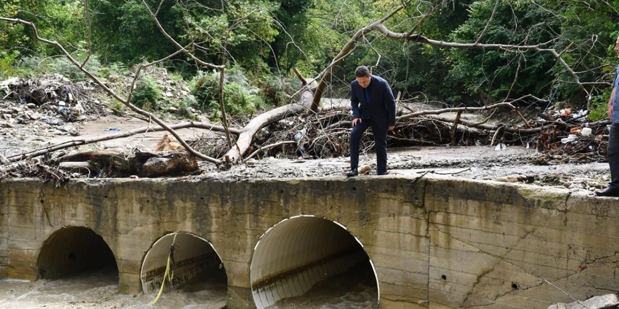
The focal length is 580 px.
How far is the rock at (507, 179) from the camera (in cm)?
718.8
